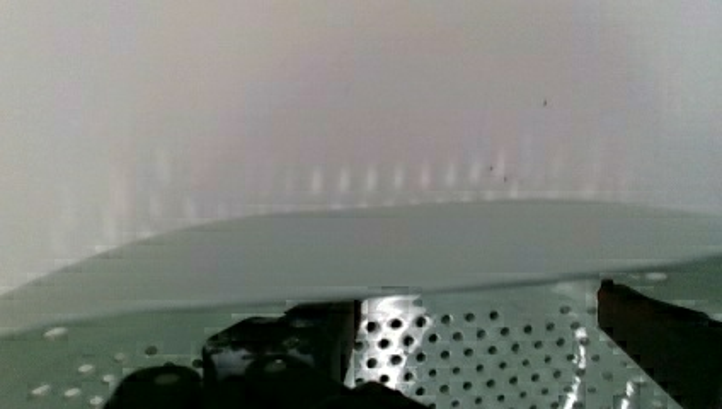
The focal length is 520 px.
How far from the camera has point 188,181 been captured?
18.5 cm

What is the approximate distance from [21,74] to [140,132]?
1.72 inches

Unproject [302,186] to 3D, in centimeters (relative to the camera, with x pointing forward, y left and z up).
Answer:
(18.7, 2.3, 0.5)

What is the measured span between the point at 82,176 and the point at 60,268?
34 millimetres

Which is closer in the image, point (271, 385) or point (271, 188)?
point (271, 385)

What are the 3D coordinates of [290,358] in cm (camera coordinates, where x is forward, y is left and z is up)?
(10.2, 1.5, -3.1)

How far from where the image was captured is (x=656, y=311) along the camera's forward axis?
145 mm

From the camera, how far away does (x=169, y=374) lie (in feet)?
0.316

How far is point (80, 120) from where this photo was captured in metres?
0.180

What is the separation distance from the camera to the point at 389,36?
0.578 feet

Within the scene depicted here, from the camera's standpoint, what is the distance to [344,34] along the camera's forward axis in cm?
17.6

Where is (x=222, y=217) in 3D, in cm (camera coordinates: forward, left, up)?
(18.8, 5.2, -0.6)

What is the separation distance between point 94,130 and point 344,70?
88mm

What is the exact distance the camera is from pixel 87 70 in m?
0.179

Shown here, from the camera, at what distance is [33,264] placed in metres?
0.186

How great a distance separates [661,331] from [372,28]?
0.125 metres

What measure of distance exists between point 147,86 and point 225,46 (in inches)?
1.18

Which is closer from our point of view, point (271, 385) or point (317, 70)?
point (271, 385)

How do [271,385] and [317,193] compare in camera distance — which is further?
[317,193]

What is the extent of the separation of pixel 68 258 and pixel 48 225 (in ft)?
0.043

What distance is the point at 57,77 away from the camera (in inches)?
7.03
